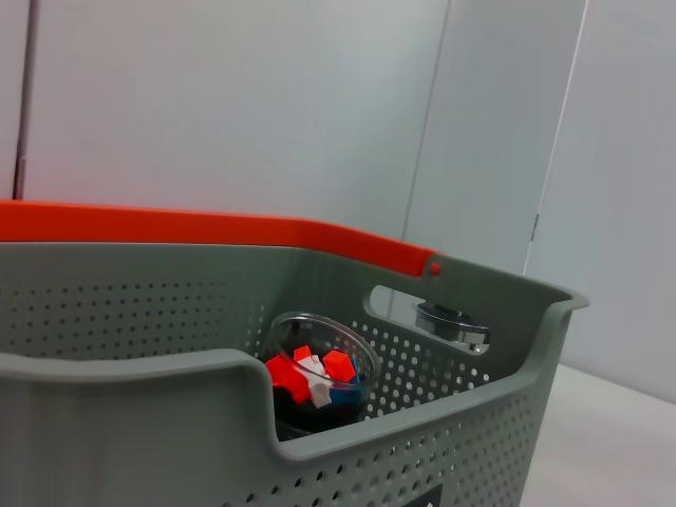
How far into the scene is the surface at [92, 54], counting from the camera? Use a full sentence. From the viewpoint of this photo, the surface at [92, 54] is 39.9 cm away.
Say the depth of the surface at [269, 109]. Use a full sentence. The camera sees the surface at [269, 109] at a depth of 51.4 cm.
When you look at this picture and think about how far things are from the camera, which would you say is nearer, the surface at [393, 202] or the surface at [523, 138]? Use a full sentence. Out of the surface at [393, 202] and the surface at [523, 138], closest to the camera is the surface at [393, 202].
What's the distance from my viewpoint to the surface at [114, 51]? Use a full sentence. In camera coordinates, the surface at [114, 51] has a depth of 40.9 cm.
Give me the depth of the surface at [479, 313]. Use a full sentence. The camera sees the surface at [479, 313] at a depth of 45.0 cm.
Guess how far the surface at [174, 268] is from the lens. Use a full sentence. Looking through the camera, the surface at [174, 268] is about 46.0 cm away.
